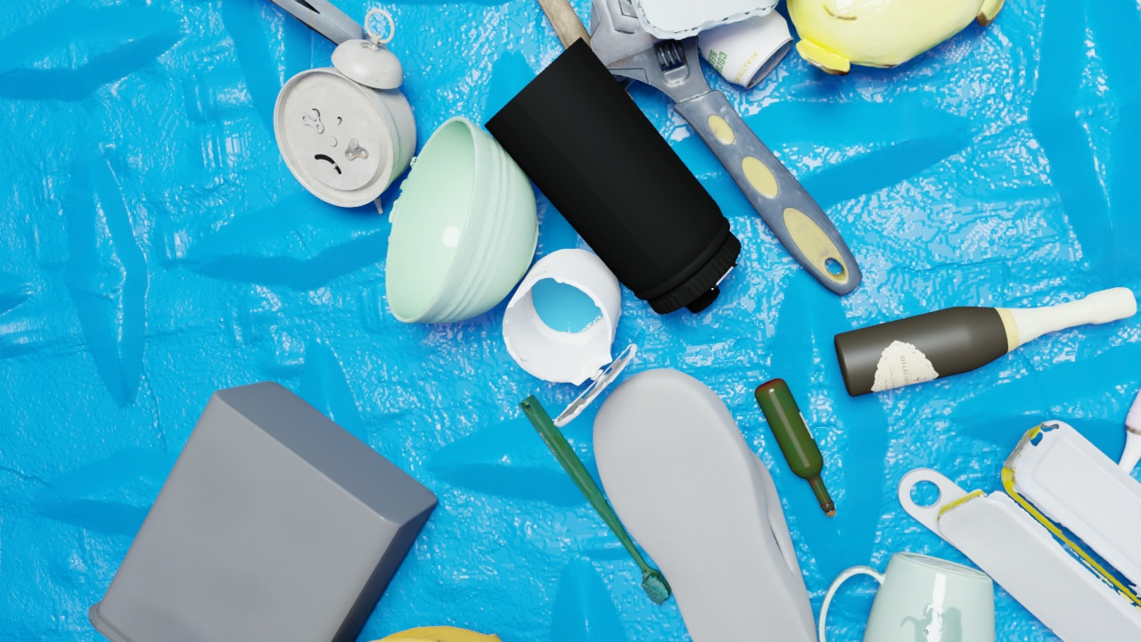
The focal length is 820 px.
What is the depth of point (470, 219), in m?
0.558
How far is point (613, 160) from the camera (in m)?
0.519
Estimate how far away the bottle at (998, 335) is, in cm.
55.1
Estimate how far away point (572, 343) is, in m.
0.517
